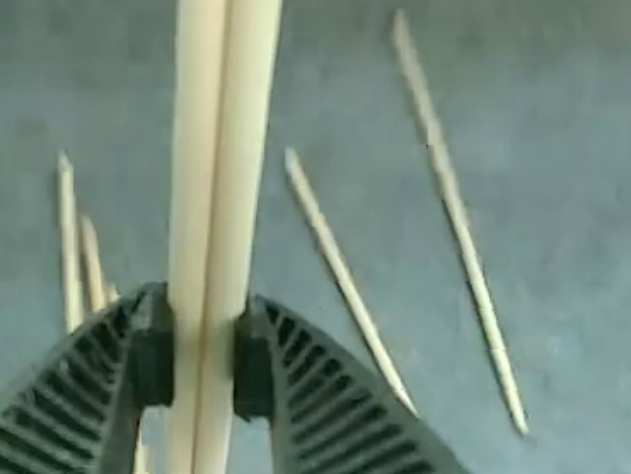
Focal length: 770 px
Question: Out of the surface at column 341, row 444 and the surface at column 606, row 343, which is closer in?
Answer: the surface at column 341, row 444

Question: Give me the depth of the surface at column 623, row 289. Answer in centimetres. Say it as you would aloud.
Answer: thirty-seven centimetres

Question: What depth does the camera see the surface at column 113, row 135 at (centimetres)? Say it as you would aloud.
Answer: thirty-four centimetres

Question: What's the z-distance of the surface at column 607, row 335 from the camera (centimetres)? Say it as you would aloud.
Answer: thirty-six centimetres

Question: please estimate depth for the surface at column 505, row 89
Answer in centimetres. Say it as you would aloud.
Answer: thirty-nine centimetres

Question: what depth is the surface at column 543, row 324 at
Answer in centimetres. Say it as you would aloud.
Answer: thirty-six centimetres

